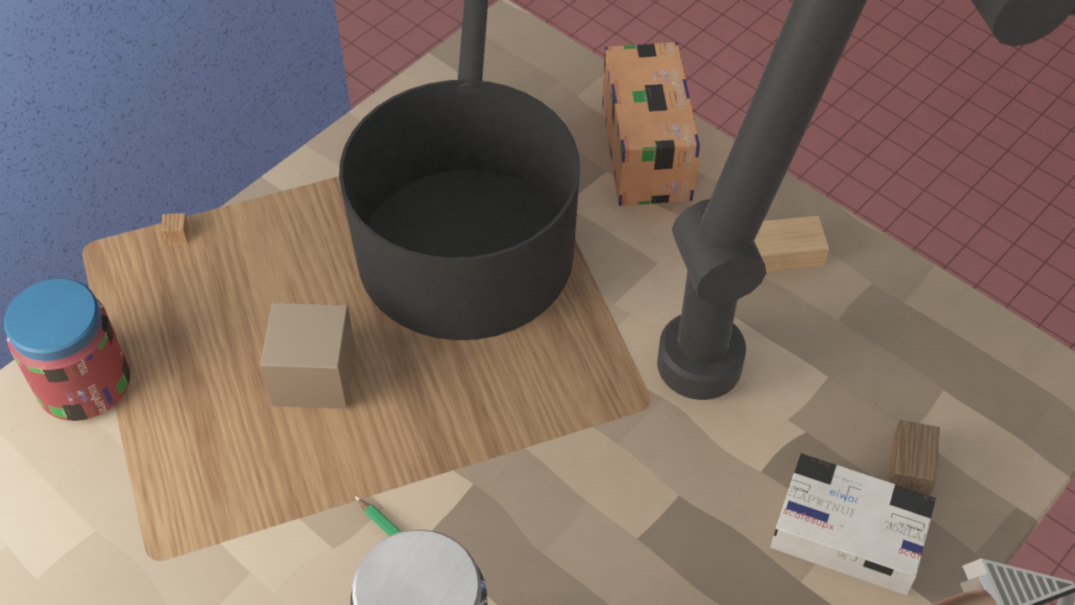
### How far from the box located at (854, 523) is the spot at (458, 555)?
13 in

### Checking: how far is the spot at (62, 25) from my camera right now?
56 in

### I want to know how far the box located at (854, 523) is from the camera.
42 in

